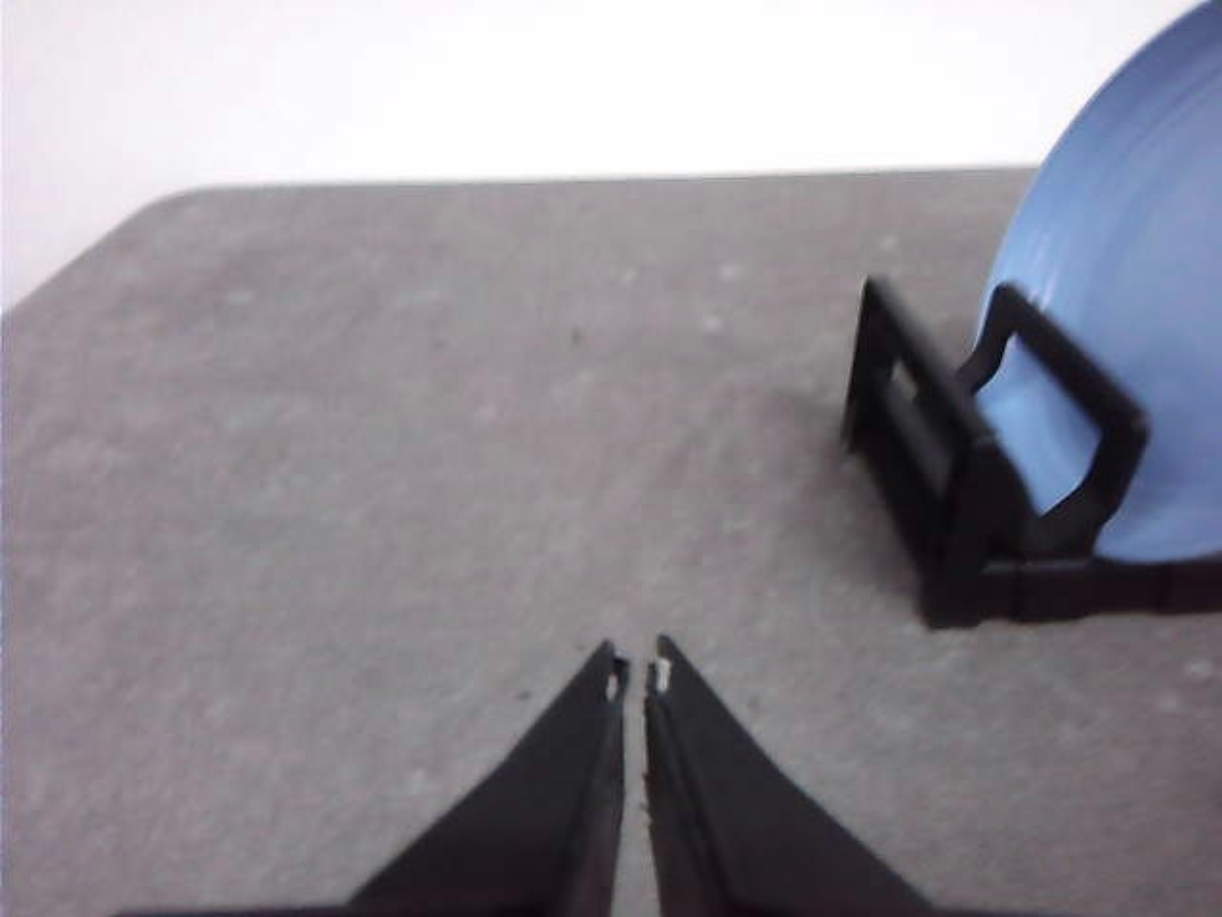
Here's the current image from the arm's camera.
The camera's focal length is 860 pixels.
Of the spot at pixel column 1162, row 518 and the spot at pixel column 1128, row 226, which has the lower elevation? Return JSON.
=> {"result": "spot at pixel column 1162, row 518"}
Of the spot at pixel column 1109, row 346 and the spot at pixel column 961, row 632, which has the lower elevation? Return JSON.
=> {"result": "spot at pixel column 961, row 632"}
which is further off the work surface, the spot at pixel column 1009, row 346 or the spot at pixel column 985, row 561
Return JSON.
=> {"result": "spot at pixel column 1009, row 346"}
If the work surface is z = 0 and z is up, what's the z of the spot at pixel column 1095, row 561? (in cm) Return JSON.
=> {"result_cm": 2.2}
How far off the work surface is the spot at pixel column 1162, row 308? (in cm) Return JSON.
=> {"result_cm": 7.2}
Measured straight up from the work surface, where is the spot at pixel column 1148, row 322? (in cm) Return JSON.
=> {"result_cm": 6.6}
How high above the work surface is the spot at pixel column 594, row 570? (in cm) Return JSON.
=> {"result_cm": 0.0}
